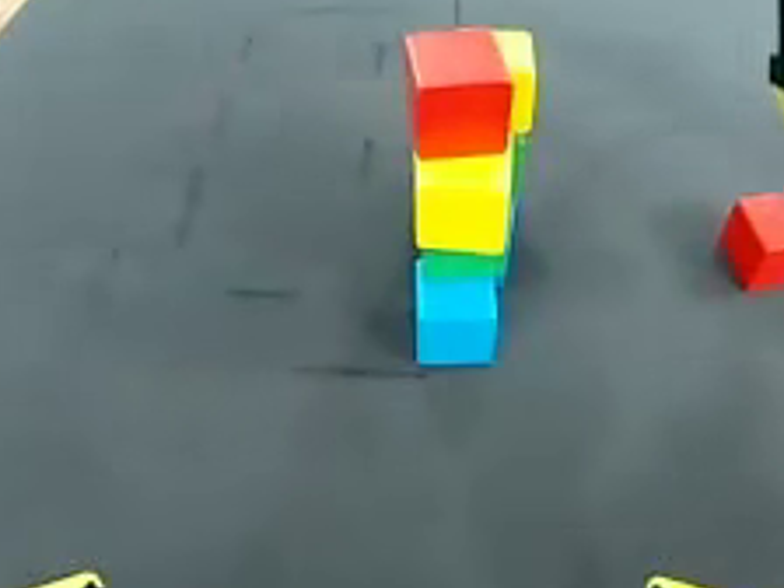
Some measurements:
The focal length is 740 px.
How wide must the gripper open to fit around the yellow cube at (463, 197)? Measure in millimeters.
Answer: ~30 millimeters
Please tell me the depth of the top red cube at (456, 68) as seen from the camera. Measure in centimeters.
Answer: ~21.4 centimeters
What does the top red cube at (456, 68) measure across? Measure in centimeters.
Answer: ~3.1 centimeters
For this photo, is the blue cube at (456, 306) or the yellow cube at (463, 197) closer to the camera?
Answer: the yellow cube
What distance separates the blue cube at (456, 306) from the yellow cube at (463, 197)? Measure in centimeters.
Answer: ~5.4 centimeters
